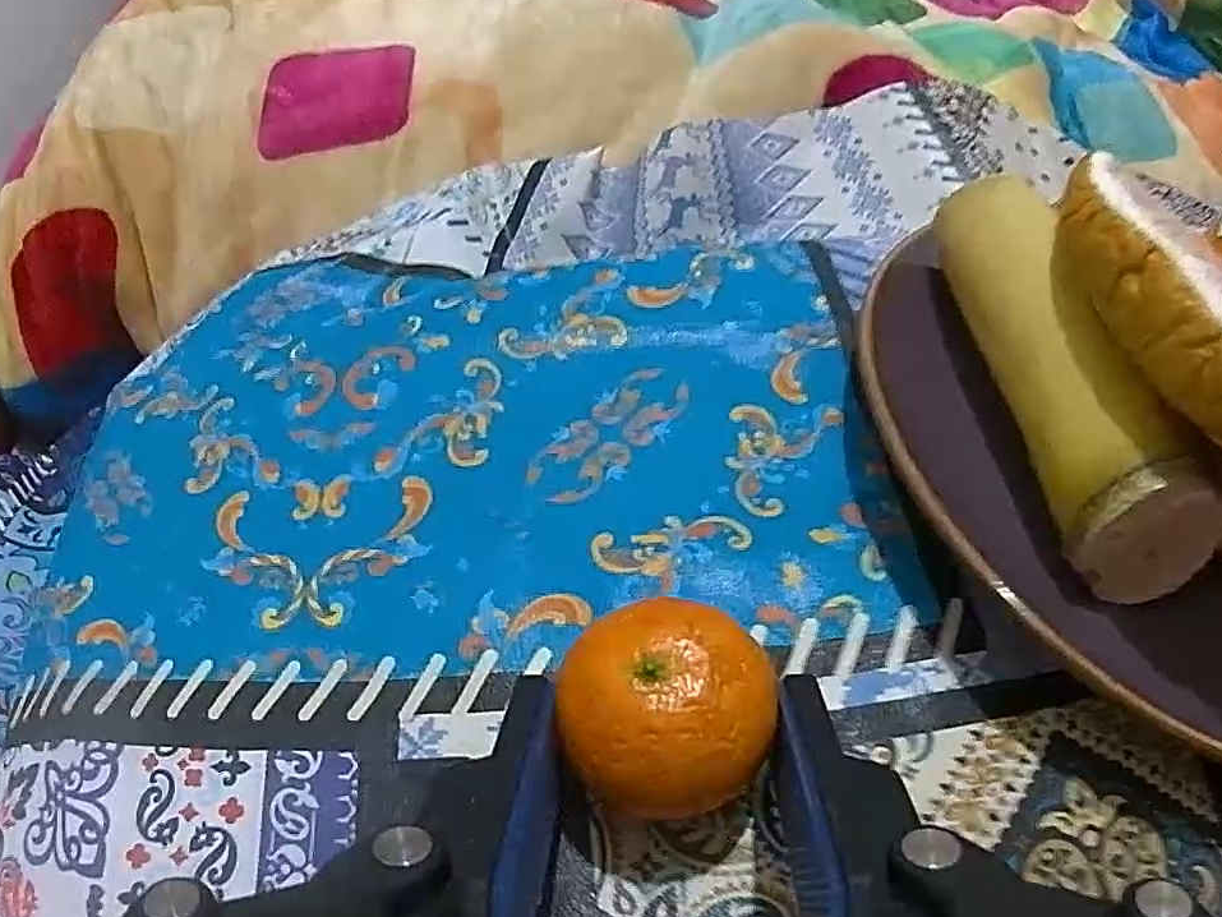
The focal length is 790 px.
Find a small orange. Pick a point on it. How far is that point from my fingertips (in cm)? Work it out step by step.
Where the fingertips would meet: pixel (670, 705), depth ≈ 13.1 cm
Small orange: pixel (668, 705), depth ≈ 10.1 cm
Forward = object depth - fingertip depth = 10.1 - 13.1 = -3.0 cm
Right of the fingertips ≈ 0.0 cm
Down from the fingertips ≈ -0.8 cm
Straight-line distance = sqrt(forward^2 + right^2 + down^2) = sqrt((-3.0)^2 + 0.0^2 + (-0.8)^2) = 3.1 cm
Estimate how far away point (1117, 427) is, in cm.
12.9
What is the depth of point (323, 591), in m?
0.15
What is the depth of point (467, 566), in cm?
15.2
